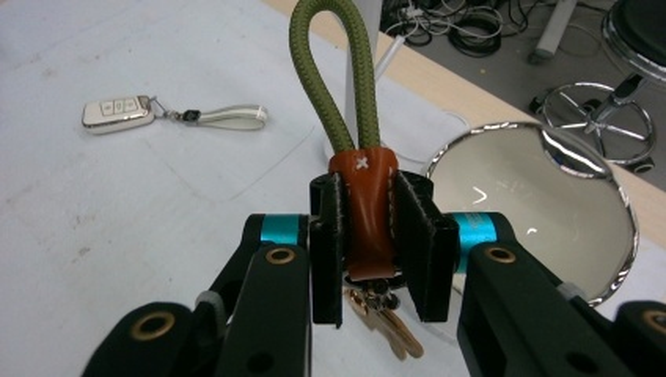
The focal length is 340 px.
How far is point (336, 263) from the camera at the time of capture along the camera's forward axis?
0.244ft

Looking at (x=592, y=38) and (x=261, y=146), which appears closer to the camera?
(x=261, y=146)

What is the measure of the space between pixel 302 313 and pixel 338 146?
5.2 centimetres

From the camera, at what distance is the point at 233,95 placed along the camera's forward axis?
14.96 inches

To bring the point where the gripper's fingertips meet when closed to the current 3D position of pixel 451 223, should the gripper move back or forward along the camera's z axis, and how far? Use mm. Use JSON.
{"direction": "back", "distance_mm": 42}

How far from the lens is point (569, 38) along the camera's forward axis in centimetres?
138.2

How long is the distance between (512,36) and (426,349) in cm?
150.6

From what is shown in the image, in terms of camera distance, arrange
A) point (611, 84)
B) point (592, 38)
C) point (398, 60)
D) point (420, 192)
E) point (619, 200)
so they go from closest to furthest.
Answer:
point (420, 192) < point (619, 200) < point (398, 60) < point (611, 84) < point (592, 38)

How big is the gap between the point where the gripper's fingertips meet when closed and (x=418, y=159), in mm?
229

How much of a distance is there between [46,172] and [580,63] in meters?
1.639

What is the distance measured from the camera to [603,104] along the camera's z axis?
96.8cm

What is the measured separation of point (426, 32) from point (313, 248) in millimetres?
1515

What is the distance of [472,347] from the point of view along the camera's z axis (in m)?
0.069

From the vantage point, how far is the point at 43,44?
1.383 ft

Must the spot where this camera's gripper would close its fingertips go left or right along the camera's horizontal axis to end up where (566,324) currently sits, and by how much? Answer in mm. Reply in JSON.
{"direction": "right", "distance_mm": 27}

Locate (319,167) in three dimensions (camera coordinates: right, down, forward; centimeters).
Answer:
(-1.3, -2.0, 33.4)

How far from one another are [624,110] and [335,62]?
119.5 centimetres

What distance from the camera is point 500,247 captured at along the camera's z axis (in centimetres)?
6.9

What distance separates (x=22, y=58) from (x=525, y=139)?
1.789ft

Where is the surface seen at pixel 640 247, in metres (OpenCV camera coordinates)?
(0.269, 0.052, 0.297)

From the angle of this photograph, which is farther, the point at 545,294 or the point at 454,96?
the point at 454,96

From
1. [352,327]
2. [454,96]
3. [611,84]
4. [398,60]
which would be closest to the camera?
[352,327]

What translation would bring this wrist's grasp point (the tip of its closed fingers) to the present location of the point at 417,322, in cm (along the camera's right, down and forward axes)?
(5.6, 9.8, 15.1)

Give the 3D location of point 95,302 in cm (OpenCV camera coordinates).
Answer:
(-18.9, 9.1, 26.9)

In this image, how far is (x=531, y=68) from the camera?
4.234 feet

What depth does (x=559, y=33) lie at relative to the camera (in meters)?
1.294

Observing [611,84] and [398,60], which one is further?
[611,84]
